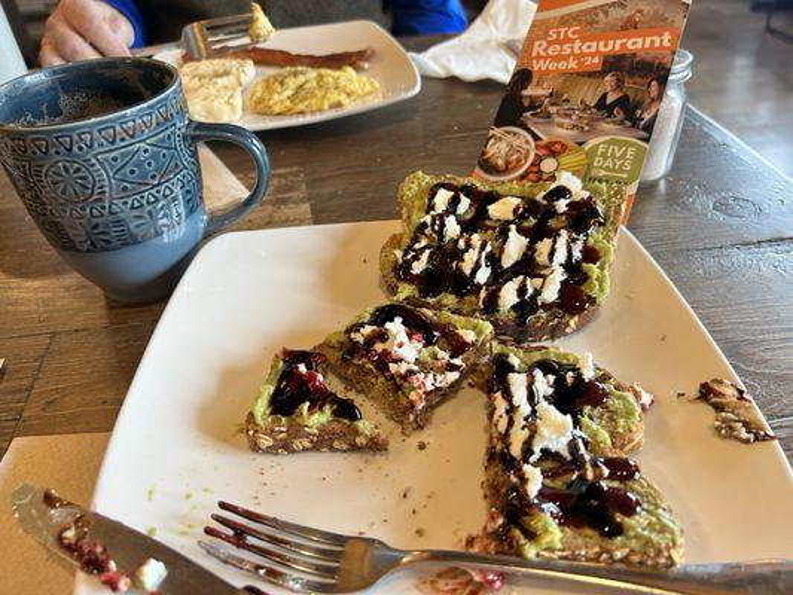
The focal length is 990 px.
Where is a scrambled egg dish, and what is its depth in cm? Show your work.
Location: (310, 91)
Edge pixels: (249, 97), (378, 84)
Apparent span = √((378 − 249)² + (97 − 84)²) = 130 px
Actual span ≈ 10.3 cm
Distance from the camera = focal length × actual span / apparent span = 990 × 10.3 / 130 = 78.4 cm
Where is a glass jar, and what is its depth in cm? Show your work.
Location: (668, 119)
Edge pixels: (652, 180), (686, 51)
Apparent span = √((686 − 652)² + (180 − 51)²) = 133 px
Actual span ≈ 9.1 cm
Distance from the camera = focal length × actual span / apparent span = 990 × 9.1 / 133 = 67.7 cm
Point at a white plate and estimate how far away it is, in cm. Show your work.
Location: (336, 42)
Edge pixels: (155, 57), (411, 63)
Apparent span = √((411 − 155)² + (63 − 57)²) = 256 px
Actual span ≈ 22.5 cm
Distance from the camera = focal length × actual span / apparent span = 990 × 22.5 / 256 = 87.0 cm
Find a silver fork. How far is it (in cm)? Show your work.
Location: (209, 37)
Edge pixels: (133, 54), (249, 27)
Apparent span = √((249 − 133)² + (54 − 27)²) = 119 px
Actual span ≈ 10.2 cm
Distance from the camera = focal length × actual span / apparent span = 990 × 10.2 / 119 = 84.9 cm
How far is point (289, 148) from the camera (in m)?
0.760
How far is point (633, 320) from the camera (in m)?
0.564
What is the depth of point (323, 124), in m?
0.782
